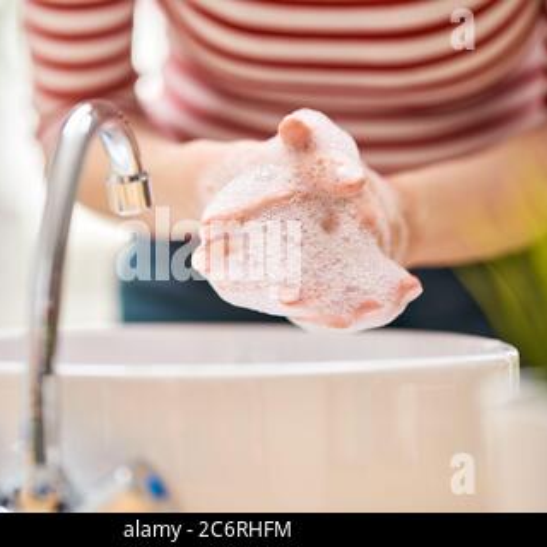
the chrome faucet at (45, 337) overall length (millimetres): 237
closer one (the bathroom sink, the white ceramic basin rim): bathroom sink
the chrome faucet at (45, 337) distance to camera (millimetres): 1087
